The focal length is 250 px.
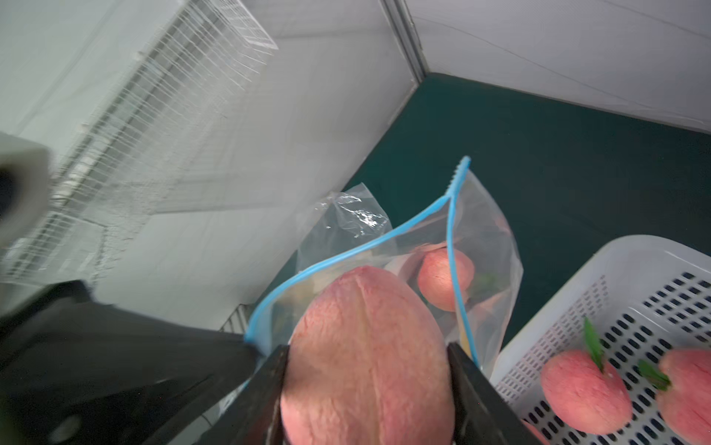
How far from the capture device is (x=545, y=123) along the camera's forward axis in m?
0.437

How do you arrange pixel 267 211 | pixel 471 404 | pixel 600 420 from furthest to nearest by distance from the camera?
1. pixel 267 211
2. pixel 600 420
3. pixel 471 404

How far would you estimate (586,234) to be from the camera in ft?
1.113

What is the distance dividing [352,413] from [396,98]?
2.086 ft

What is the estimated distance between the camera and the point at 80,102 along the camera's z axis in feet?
1.096

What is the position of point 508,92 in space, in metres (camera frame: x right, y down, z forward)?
(0.290, -0.235, 0.501)

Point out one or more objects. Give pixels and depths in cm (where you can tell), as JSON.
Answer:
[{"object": "peach", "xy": [366, 347], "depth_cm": 7.6}, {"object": "pink fruit", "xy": [443, 277]}]

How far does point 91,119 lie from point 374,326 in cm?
49.0

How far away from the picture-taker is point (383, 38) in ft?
1.730

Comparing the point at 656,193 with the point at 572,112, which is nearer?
the point at 656,193

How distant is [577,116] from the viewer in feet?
1.356

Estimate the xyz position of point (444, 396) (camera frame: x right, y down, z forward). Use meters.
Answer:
(0.024, 0.050, 0.075)

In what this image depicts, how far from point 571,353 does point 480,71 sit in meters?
0.489

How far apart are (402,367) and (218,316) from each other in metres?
0.686

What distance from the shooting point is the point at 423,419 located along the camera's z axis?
0.070 m

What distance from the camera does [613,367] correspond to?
0.255 m

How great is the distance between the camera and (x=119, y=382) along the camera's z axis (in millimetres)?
80

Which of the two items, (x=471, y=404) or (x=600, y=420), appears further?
(x=600, y=420)
